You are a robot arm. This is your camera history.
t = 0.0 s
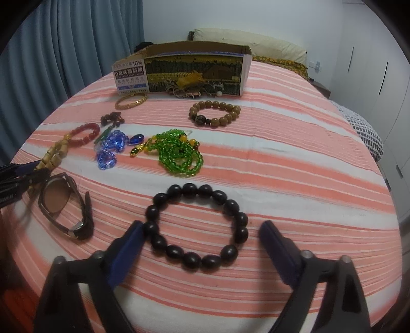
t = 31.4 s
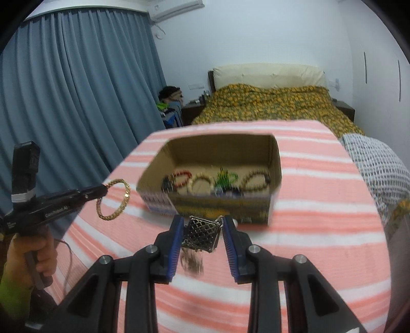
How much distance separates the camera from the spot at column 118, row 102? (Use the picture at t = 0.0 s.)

Estimated at 267 millimeters.

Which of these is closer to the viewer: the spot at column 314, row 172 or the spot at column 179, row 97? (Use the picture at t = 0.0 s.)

I'd say the spot at column 314, row 172.

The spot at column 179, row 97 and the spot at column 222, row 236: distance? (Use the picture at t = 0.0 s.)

approx 252 millimeters

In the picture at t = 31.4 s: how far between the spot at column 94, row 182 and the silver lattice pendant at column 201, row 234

It comes to 1571 millimeters.

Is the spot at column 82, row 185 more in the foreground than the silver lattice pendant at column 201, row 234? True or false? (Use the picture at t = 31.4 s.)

False

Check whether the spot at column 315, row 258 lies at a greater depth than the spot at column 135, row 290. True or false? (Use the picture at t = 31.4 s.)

True

